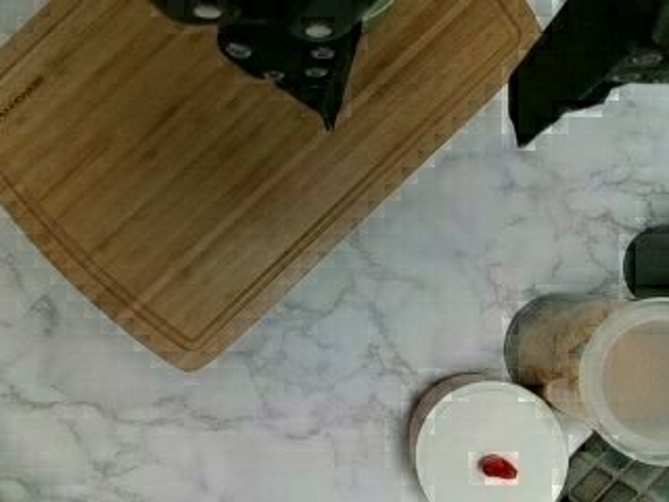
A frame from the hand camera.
Estimate how far from the lens the cutting board at [237, 178] is. Measure in mm.
Answer: ~518 mm
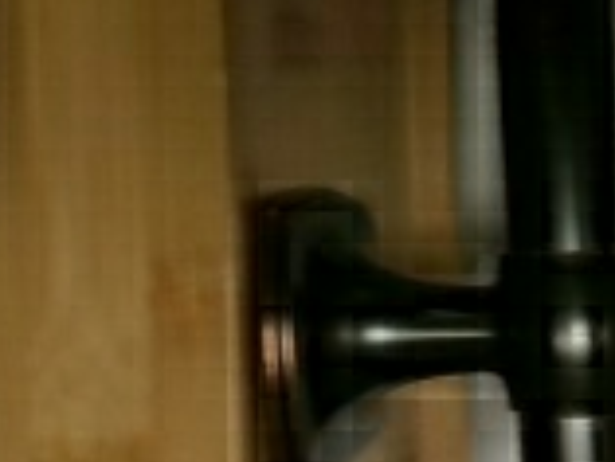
Estimate how far from the lens the handle at [550, 33] is. Measure in mm.
Answer: ~206 mm
